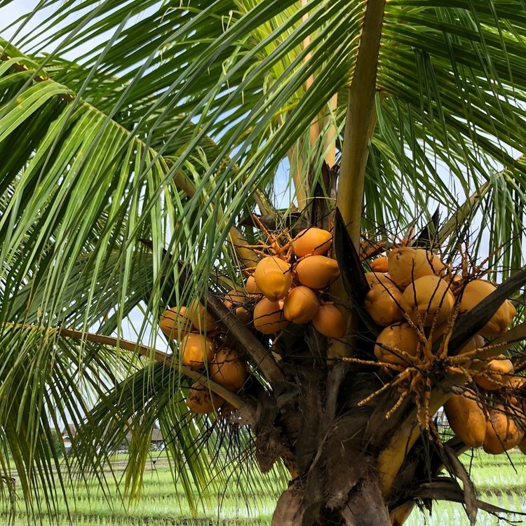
Is it the spot at (235, 365) or the coconut bunch seen at (424, 304) that's farther from the camera? Reply in plain English. Looks like the spot at (235, 365).
how far apart the yellow coconut seen at (412, 264) and the coconut bunch seen at (424, 304)
Reply in plain English. Somewhere around 0.17 metres.
distance camera the yellow coconut seen at (412, 264)
Reply in plain English. 3.19 metres or so.
Depth reading at the spot at (507, 393)? Reply in plain English. It's about 3.36 metres away.
